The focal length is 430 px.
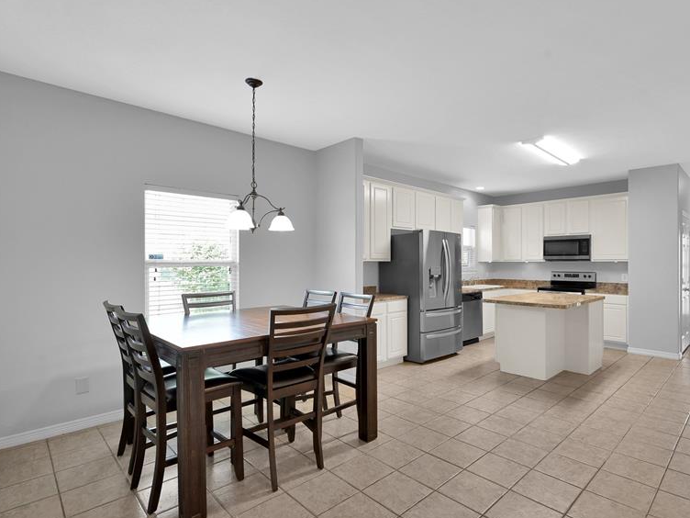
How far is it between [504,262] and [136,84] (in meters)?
6.54

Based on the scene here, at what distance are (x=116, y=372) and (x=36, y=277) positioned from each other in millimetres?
942

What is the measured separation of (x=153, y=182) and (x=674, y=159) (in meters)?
5.84

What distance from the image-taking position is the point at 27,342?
10.8 feet

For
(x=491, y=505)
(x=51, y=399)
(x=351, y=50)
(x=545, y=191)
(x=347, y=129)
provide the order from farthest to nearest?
1. (x=545, y=191)
2. (x=347, y=129)
3. (x=51, y=399)
4. (x=351, y=50)
5. (x=491, y=505)

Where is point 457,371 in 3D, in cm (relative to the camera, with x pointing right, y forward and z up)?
(131, 483, -129)

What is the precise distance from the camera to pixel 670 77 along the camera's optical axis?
2835 mm

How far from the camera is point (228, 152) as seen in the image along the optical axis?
14.3ft

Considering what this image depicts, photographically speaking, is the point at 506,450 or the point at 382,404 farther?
the point at 382,404

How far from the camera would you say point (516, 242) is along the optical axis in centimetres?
731

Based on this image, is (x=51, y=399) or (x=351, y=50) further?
(x=51, y=399)

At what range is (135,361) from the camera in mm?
2484

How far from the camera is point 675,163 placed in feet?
16.7

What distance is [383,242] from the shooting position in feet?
17.7

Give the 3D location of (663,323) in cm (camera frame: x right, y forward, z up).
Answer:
(414, 520, -84)

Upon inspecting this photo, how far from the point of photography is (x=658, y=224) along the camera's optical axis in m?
5.25

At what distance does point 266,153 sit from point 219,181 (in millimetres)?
620

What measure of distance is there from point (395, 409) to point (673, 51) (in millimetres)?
3287

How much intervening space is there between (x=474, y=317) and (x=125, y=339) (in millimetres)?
5012

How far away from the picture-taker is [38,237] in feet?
11.0

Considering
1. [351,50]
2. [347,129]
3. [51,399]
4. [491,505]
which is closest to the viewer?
[491,505]

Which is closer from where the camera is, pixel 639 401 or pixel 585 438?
pixel 585 438

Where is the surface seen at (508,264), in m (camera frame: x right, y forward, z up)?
(3.08, 7.75, -0.09)
